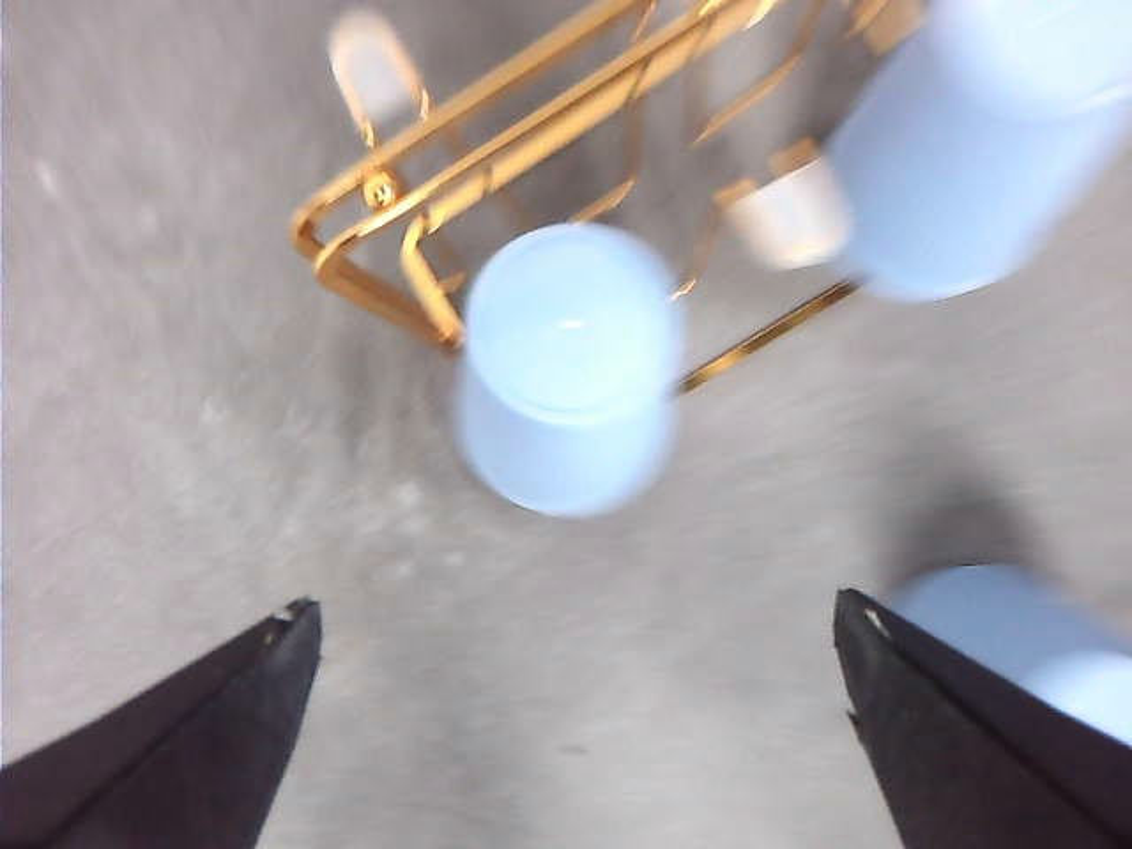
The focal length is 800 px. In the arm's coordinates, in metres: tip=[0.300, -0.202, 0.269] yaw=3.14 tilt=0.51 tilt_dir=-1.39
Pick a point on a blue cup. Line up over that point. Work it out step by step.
Blue cup: at (572, 317)
Going straight down, the gripper lands at: (638, 568)
Offset right in the picture ≈ -0.012 m
Offset up in the picture ≈ 0.073 m
Picture right, in the arm's axes = (cos(yaw), sin(yaw)) = (cos(3.14), sin(3.14)) = (-1.000, 0.002)
Picture up, in the arm's axes = (-sin(yaw), cos(yaw)) = (-0.002, -1.000)
Move = offset right · picture right + offset up · picture up = -0.012 · (-1.000, 0.002) + 0.073 · (-0.002, -1.000) = (0.012, -0.073) m
New position = tip + move = (0.300, -0.202) + (0.012, -0.073) = (0.312, -0.275) m
Length of the move = √(0.012² + (-0.073)²) = 0.074 m
Already lined up (within 0.02 m)? 0.074 ≥ 0.02, so no
